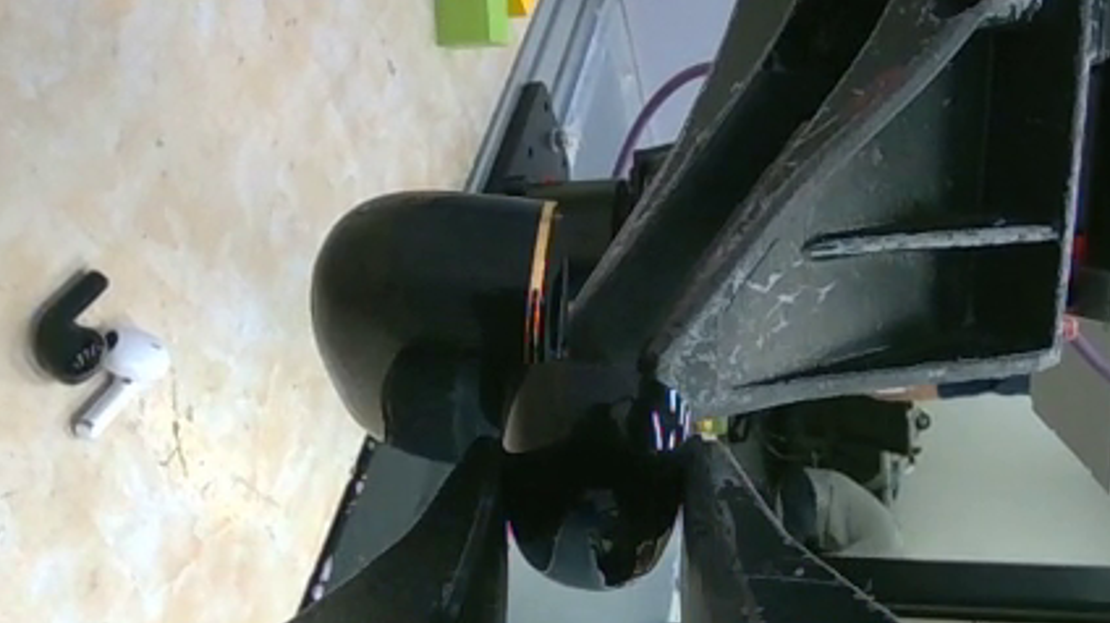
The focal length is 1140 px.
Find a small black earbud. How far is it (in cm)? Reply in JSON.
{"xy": [69, 346], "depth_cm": 27.3}
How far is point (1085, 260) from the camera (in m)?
0.205
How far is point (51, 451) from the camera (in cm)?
27.6
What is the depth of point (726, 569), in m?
0.103
